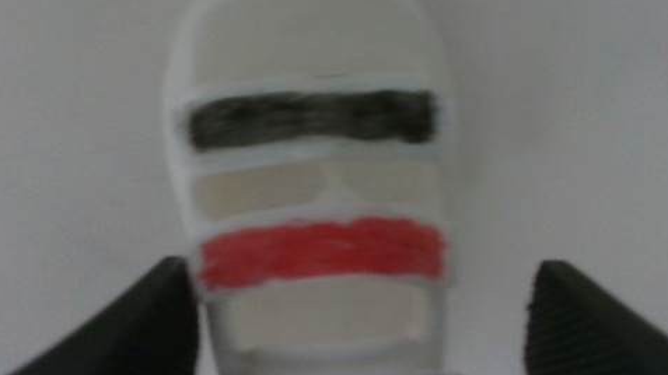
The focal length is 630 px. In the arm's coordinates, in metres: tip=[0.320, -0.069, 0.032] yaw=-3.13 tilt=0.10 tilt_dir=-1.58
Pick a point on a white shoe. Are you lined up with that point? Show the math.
White shoe: at (312, 188)
Spot straight below the gripper: (366, 304)
Gap right in the image ≈ -0.010 m
Gap up in the image ≈ 0.025 m
Image right, in the arm's axes = (cos(yaw), sin(yaw)) = (cos(-3.13), sin(-3.13)) = (-1.000, -0.012)
Image up, in the arm's axes = (-sin(yaw), cos(yaw)) = (0.012, -1.000)
Move = gap right × image right + gap up × image up = -0.010 × (-1.000, -0.012) + 0.025 × (0.012, -1.000) = (0.010, -0.025) m
Target = tip + move = (0.320, -0.069) + (0.010, -0.025) = (0.330, -0.094) m
Length of the move = √(0.010² + (-0.025)²) = 0.027 m
Lined up (within 0.02 m)? 0.027 ≥ 0.02, so no
